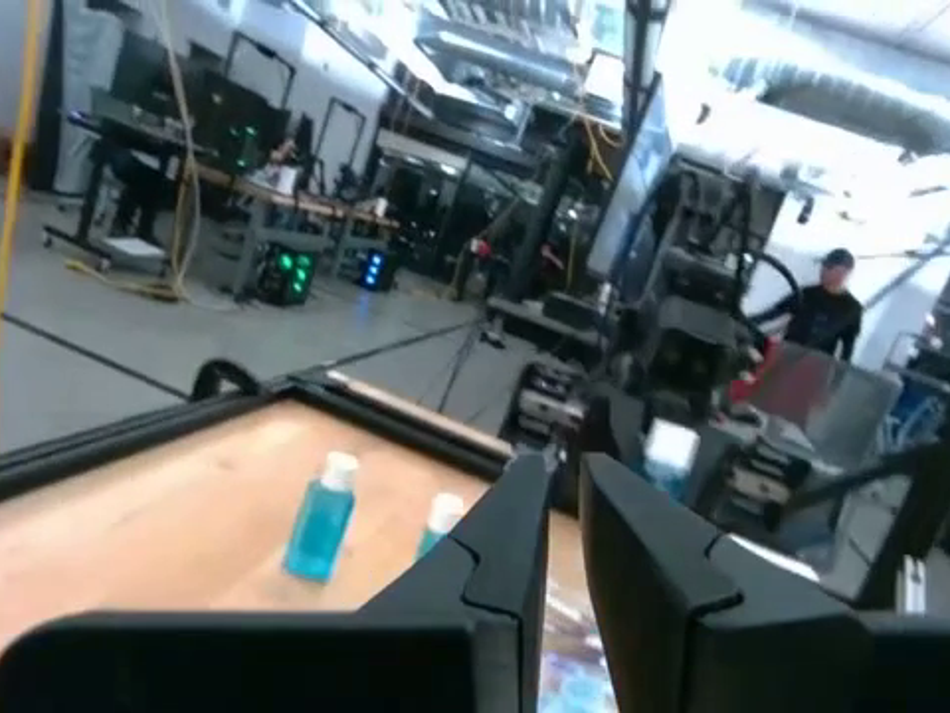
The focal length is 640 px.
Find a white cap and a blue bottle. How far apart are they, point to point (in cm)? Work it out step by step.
White cap: pixel (343, 464), depth ≈ 44.8 cm
Blue bottle: pixel (325, 511), depth ≈ 44.7 cm
Gap in the image plane ≈ 3.5 cm
Depth gap = 44.8 − 44.7 = 0.1 cm
Total distance = √(gap in the image plane² + depth gap²) = √(3.5² + 0.1²) = 3.5 cm
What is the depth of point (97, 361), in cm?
289.3
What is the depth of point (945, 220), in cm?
474.6
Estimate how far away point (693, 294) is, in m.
0.439
